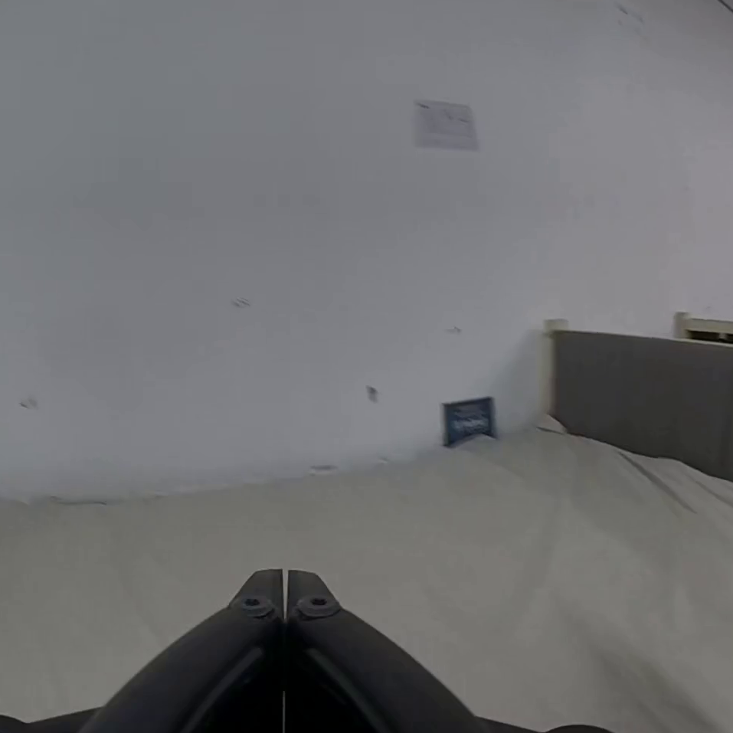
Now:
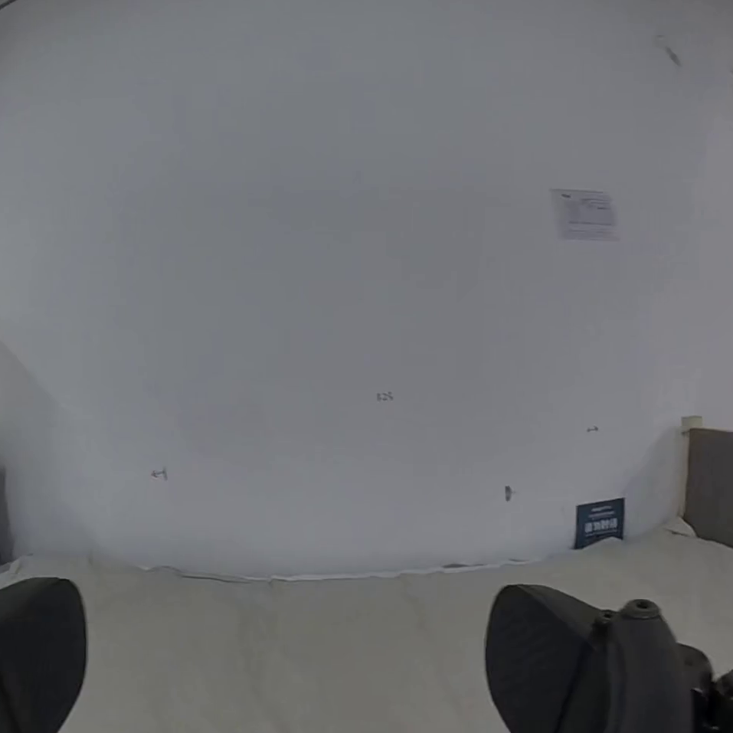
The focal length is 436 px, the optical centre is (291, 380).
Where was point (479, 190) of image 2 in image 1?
[337, 101]
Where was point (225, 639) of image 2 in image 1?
[100, 554]
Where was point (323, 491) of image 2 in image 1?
[187, 402]
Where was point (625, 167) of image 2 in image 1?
[492, 84]
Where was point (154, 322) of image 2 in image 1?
[10, 248]
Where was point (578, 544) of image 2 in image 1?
[449, 442]
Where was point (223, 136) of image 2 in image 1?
[79, 56]
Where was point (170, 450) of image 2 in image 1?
[35, 377]
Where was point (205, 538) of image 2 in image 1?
[79, 463]
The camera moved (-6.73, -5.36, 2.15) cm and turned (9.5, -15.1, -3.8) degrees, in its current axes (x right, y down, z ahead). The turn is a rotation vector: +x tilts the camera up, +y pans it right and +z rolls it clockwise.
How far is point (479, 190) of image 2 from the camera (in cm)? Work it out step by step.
Match in image 1: (337, 101)
Lens distortion: too large to triangulate
Depth by eye ~ 110.7 cm
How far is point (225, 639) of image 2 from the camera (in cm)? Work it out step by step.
Match in image 1: (100, 554)
Lens distortion: too large to triangulate
Depth by eye ~ 73.1 cm
